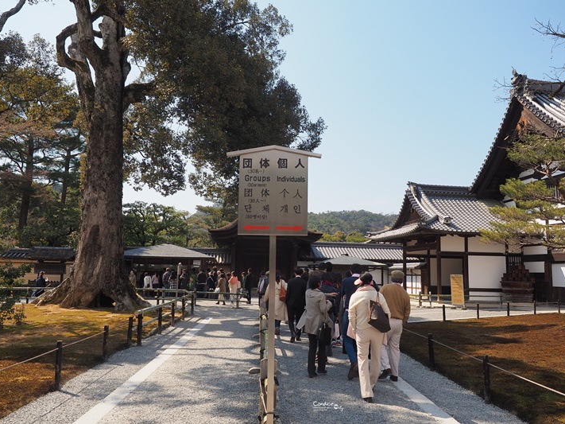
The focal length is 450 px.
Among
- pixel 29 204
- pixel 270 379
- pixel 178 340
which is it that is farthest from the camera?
pixel 29 204

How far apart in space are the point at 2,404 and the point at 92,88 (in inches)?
538

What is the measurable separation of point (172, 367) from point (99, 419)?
2725mm

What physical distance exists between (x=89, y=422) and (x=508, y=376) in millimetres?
6339

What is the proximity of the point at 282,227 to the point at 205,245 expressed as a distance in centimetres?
4628

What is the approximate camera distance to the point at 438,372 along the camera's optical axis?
25.6 ft

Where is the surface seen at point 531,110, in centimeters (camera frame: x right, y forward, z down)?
(1006, 1804, -408)

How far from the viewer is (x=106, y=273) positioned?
1538 cm

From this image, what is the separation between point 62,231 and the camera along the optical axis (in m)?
30.8

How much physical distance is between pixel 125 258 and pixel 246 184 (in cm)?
2138

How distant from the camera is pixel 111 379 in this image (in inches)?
271

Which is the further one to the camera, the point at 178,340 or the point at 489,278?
the point at 489,278

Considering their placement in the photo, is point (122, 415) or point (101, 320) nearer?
point (122, 415)

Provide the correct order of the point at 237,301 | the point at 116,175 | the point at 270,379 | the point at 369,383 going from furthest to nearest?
1. the point at 237,301
2. the point at 116,175
3. the point at 369,383
4. the point at 270,379

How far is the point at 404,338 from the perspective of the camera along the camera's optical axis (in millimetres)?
11253

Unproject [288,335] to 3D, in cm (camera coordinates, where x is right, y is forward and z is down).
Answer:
(14, 1141, 315)

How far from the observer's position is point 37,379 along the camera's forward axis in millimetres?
6657

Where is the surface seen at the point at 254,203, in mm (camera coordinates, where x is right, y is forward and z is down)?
(-325, 5199, -102)

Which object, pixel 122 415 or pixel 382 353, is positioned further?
pixel 382 353

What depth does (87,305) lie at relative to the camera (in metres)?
15.0

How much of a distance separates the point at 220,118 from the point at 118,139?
4.05m

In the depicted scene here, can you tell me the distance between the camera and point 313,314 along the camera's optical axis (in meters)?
7.14

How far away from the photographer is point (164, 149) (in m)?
17.3
